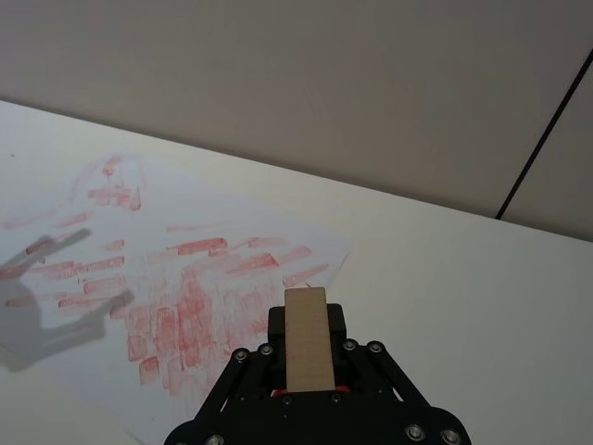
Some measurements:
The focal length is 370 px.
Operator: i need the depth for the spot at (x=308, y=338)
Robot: 14.3 cm
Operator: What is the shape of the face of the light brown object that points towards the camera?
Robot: Roughly rectangular and elongated.
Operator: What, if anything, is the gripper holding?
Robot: The gripper is holding a light brown block that looks wooden.
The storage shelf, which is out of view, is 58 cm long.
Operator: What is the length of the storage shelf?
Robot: The storage shelf is 58 cm long.
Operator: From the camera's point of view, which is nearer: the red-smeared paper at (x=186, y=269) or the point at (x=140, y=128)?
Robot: The red-smeared paper at (x=186, y=269)
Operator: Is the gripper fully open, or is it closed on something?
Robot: The gripper is closed on an object.
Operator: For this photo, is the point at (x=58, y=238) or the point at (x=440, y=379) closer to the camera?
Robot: The point at (x=440, y=379)
